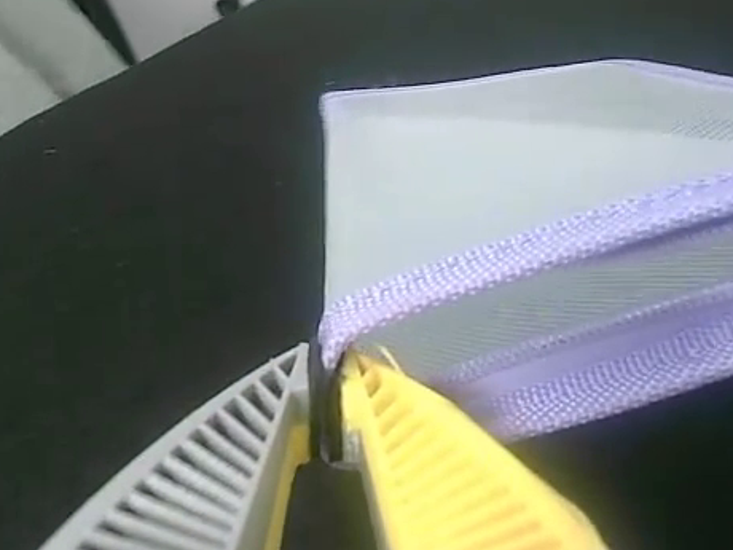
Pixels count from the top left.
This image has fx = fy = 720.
Operator: Depth-wise, the surface at column 453, row 517 or the surface at column 107, row 437: which comes first?
Robot: The surface at column 453, row 517
Operator: Work out how far the surface at column 64, row 59 is from the camera's viewpoint.
Robot: About 0.635 m
Operator: How much distance separates the camera from the surface at column 133, row 538?
Robot: About 0.092 m
Operator: What's the camera's distance to the surface at column 569, row 42?
Robot: About 0.331 m
